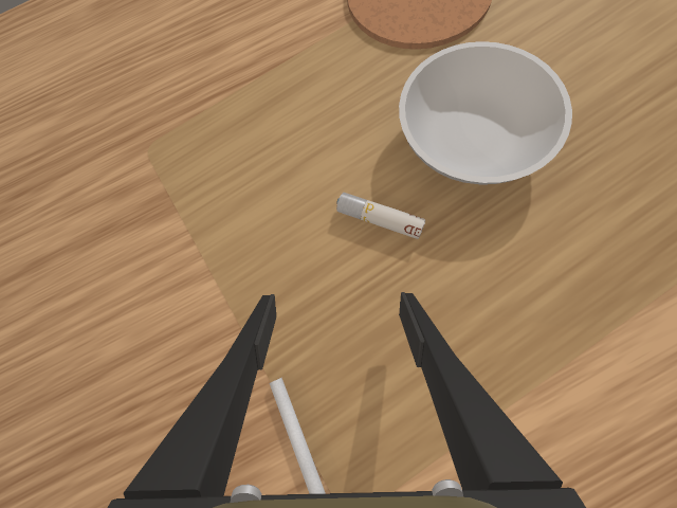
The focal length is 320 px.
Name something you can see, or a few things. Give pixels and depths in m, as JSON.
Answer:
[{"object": "bowl", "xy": [485, 112], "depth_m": 0.174}, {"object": "battery", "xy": [380, 215], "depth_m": 0.157}]

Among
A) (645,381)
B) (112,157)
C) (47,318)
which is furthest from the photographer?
(112,157)

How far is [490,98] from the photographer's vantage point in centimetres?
17.4

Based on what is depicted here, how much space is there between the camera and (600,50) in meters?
0.182

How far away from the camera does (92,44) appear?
0.221 meters

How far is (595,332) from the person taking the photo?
5.67 inches

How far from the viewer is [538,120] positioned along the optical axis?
0.161 m

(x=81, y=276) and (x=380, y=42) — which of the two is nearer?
(x=81, y=276)

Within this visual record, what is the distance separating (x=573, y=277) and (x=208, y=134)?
210 millimetres

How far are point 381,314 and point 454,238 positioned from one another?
53 mm

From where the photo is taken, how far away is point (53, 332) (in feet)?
0.554

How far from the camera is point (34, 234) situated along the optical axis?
186mm

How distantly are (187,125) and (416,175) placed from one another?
0.460 ft

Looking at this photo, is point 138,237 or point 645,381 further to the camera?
point 138,237

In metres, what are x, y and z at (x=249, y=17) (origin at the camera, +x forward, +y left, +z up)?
(0.214, 0.060, 0.158)

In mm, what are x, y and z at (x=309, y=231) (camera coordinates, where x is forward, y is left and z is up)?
(170, 15, 12)

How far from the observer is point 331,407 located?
146 millimetres

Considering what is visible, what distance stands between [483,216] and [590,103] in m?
0.089
